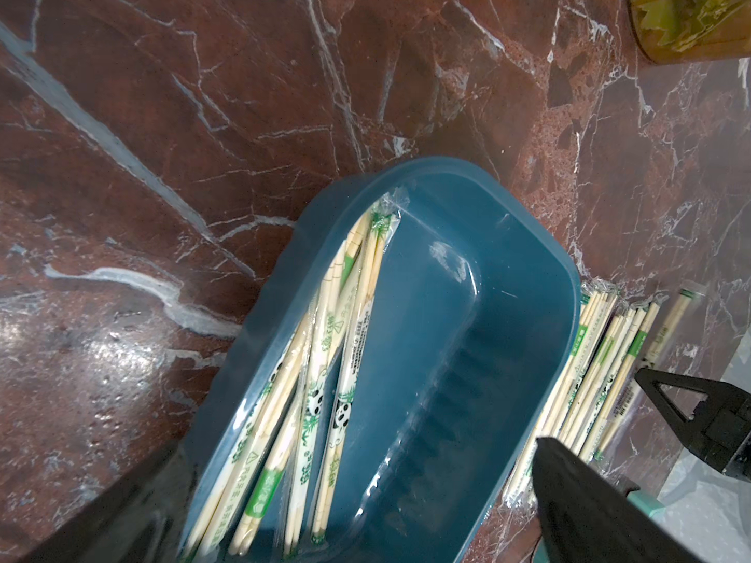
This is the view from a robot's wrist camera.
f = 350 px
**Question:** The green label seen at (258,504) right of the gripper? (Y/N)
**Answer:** N.

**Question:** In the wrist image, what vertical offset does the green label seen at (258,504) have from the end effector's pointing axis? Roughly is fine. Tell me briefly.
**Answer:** Estimate: 11 cm down.

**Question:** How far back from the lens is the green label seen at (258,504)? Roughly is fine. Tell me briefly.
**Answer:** Around 19 cm.

